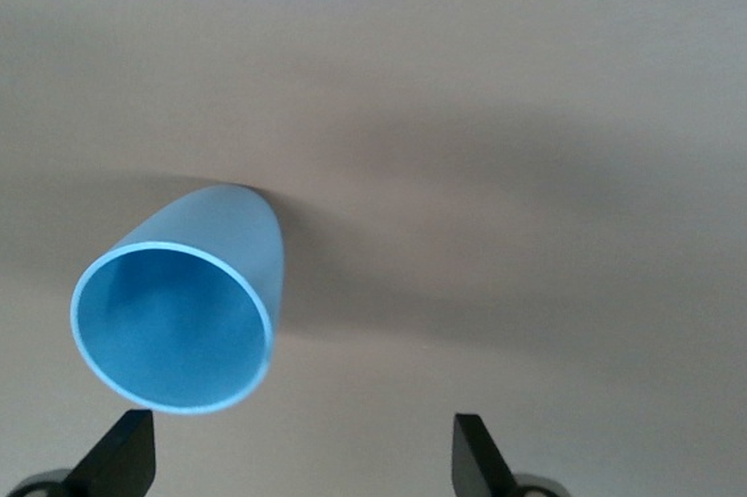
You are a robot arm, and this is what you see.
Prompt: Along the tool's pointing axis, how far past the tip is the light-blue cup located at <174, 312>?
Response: 9.2 cm.

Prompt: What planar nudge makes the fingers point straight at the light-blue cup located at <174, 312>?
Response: Left 7.1 cm / up 1.3 cm.

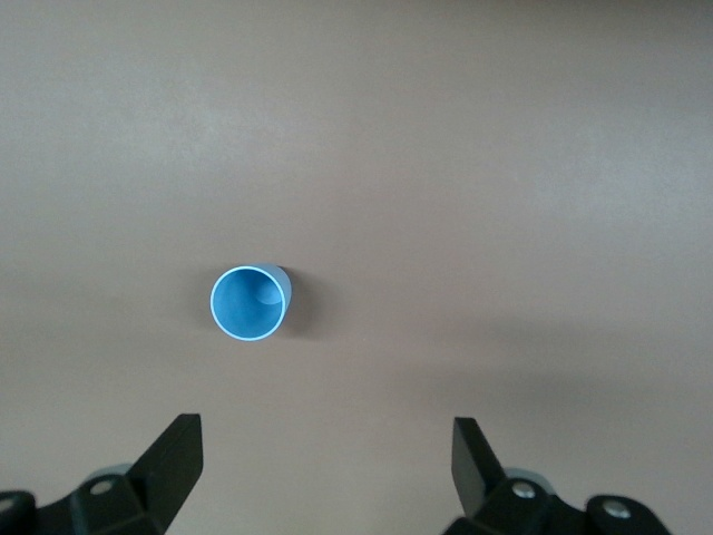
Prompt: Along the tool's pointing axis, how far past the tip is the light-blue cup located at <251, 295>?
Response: 37.2 cm.

